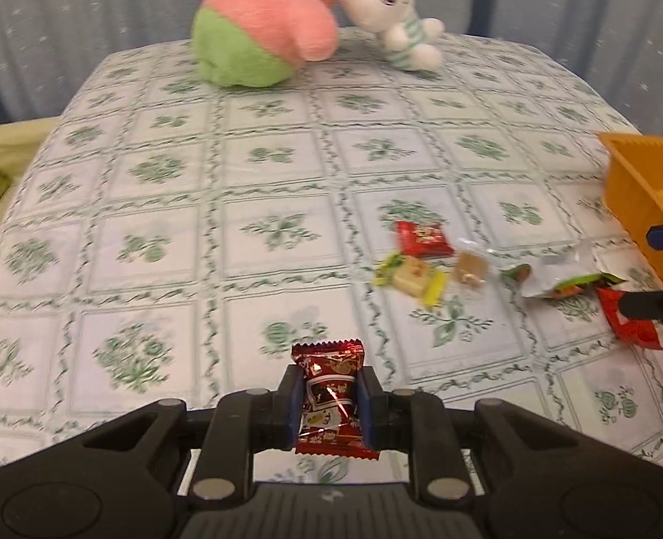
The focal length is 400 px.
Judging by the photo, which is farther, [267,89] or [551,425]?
[267,89]

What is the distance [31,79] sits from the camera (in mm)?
758

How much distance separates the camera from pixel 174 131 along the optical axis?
0.362 metres

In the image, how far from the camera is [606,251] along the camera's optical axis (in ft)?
0.965

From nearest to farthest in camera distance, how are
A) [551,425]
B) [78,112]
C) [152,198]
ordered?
[551,425] → [152,198] → [78,112]

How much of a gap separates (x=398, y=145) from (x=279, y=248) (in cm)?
16.2

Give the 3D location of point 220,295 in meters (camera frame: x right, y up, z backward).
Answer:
(-0.071, -0.016, -0.251)

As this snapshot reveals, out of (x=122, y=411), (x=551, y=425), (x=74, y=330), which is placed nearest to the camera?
(x=551, y=425)

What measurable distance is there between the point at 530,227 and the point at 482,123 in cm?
15.3

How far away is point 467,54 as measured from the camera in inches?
21.25

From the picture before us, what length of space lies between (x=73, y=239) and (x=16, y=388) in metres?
0.128

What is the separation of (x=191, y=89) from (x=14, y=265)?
11.25 inches

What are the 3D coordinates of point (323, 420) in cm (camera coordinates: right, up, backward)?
(-0.3, -5.6, -14.2)

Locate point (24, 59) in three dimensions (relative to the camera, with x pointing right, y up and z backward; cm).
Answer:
(-80.6, 55.8, -70.7)

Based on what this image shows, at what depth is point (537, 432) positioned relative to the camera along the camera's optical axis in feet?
0.246

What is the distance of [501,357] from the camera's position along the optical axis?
0.761 feet

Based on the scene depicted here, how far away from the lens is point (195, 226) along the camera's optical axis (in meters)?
0.286

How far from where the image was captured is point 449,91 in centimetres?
44.2

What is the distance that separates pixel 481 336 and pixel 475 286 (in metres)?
0.040

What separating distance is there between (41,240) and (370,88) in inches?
14.83

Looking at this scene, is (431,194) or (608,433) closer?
(608,433)

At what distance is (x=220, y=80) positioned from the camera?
0.396m

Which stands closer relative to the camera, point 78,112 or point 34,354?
point 34,354
